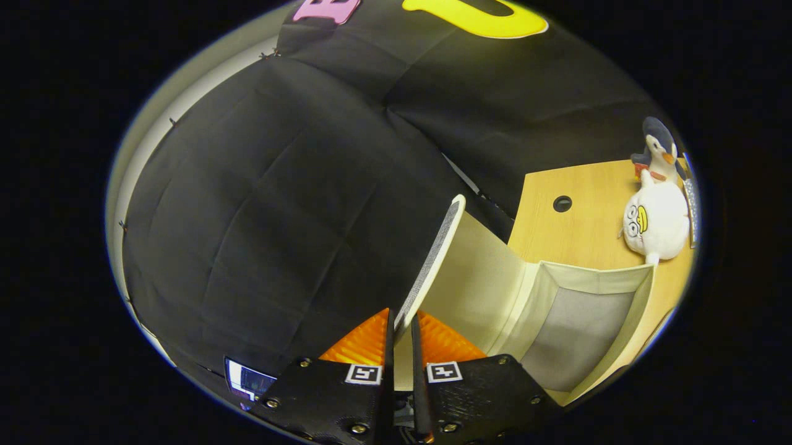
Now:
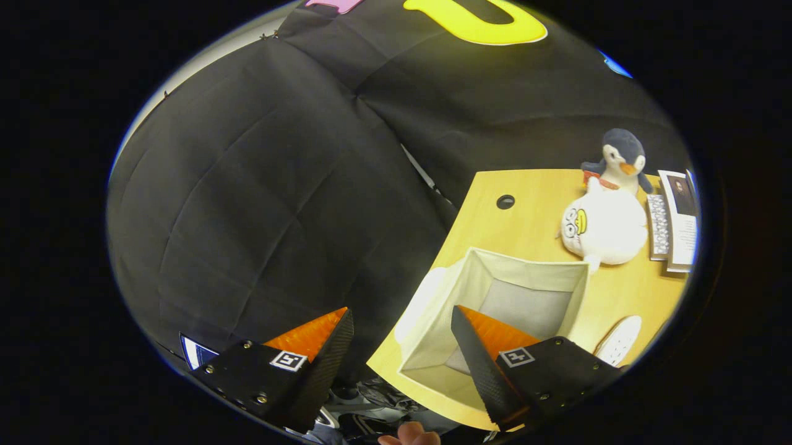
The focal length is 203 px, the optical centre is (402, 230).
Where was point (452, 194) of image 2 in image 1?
[501, 200]
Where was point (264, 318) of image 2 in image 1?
[317, 342]
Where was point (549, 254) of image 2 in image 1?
[613, 256]
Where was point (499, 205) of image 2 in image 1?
[555, 208]
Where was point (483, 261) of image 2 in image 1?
[552, 273]
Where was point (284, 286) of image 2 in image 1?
[338, 309]
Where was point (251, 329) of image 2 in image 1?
[305, 351]
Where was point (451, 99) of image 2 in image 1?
[485, 100]
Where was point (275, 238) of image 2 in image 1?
[325, 262]
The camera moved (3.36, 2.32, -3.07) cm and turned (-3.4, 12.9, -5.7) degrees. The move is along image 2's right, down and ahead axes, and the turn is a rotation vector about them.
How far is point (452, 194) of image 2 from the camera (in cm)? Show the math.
Match in image 1: (501, 200)
Lens distortion: too large to triangulate
Depth by eye ≈ 105.1 cm
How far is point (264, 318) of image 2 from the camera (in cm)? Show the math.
Match in image 1: (317, 342)
Lens distortion: too large to triangulate
Depth by eye ≈ 58.3 cm
